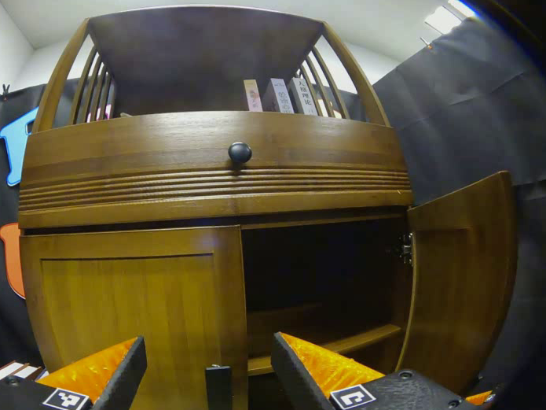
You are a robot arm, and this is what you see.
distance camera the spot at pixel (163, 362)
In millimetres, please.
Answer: Depth: 219 mm.
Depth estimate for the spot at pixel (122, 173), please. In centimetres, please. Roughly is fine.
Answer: It's about 24 cm away.
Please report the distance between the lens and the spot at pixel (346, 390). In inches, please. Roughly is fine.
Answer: The depth is 3 in.
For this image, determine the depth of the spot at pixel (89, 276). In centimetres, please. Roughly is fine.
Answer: Depth: 20 cm.
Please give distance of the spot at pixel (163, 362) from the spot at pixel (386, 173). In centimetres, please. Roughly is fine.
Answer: Roughly 43 cm.
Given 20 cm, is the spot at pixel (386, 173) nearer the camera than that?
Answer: no
